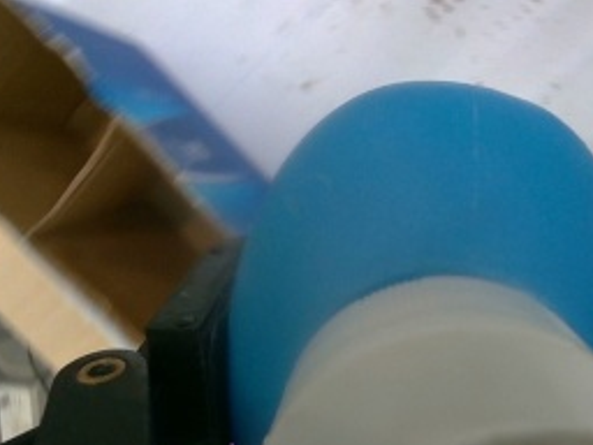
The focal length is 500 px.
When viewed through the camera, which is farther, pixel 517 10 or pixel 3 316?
pixel 3 316

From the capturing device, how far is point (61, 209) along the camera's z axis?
309 millimetres

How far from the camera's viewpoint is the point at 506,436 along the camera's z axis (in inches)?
1.92

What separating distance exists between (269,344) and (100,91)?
24.2 cm

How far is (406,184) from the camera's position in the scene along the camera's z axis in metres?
0.086

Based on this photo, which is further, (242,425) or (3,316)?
(3,316)

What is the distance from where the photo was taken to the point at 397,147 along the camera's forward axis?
90mm

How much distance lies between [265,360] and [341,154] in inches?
1.55

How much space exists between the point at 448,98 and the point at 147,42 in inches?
15.88

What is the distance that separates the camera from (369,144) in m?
0.091

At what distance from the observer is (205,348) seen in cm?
8.9

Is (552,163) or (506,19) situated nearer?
(552,163)

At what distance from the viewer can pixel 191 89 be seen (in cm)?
44.6

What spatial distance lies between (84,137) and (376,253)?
0.436 m

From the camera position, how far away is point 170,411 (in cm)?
9.0

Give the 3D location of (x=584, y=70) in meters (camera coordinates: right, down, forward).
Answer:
(0.233, -0.123, 0.388)

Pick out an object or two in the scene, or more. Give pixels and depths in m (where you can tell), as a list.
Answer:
- box (52,191)
- bottle (432,251): 0.081 m

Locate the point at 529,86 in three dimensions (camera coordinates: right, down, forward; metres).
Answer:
(0.191, -0.111, 0.397)
